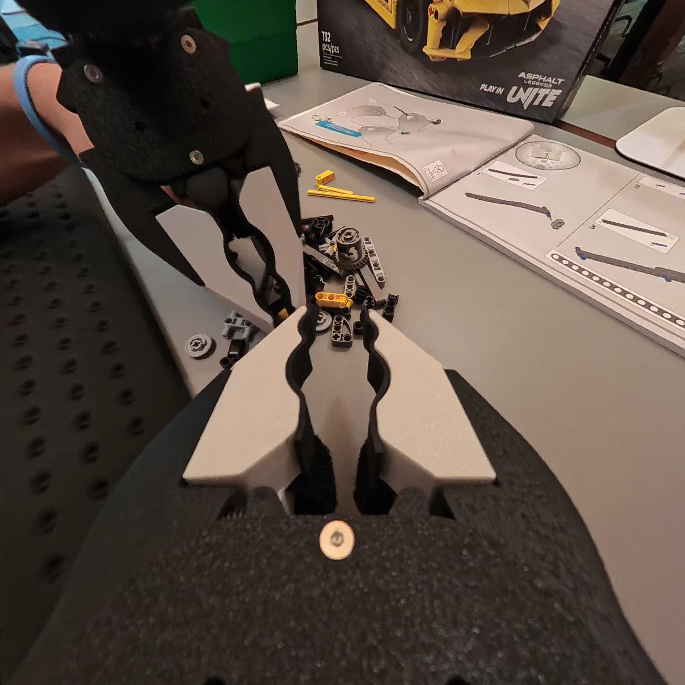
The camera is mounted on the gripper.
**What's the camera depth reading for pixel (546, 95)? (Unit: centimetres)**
34.1cm

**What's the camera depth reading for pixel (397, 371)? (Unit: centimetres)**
9.4cm

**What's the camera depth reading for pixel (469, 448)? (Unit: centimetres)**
6.9cm

